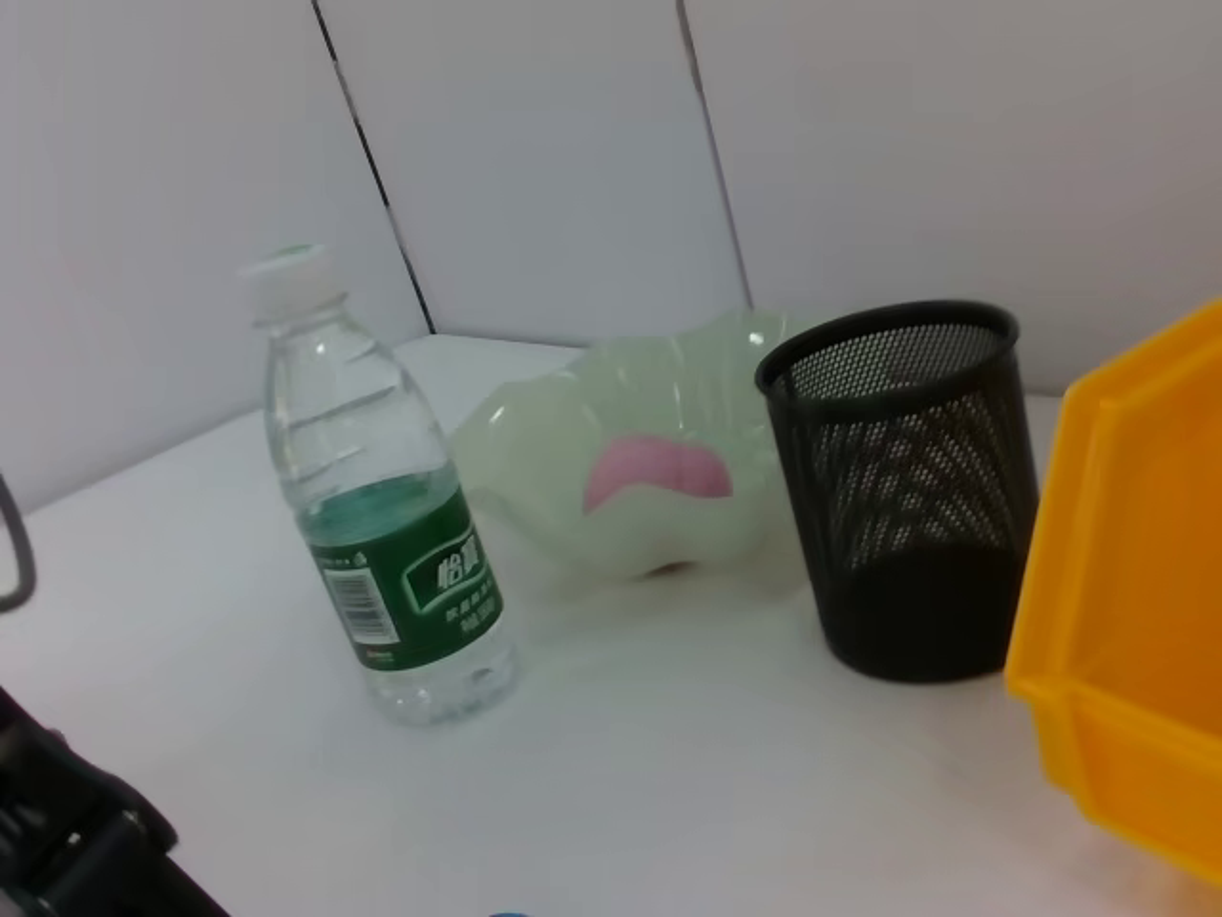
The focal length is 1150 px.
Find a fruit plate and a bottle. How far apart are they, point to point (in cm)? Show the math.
Fruit plate: pixel (631, 478), depth: about 47.7 cm
Bottle: pixel (382, 554), depth: about 40.3 cm
Offset across the image: about 9.1 cm
Depth offset = 47.7 - 40.3 = 7.4 cm
Distance = sqrt(offset across the image^2 + depth offset^2) = sqrt(9.1^2 + 7.4^2) = 11.7 cm
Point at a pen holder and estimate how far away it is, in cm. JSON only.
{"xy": [907, 495], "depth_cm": 35.1}
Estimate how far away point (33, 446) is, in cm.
83.1
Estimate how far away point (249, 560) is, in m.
0.63
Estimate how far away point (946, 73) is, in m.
0.52
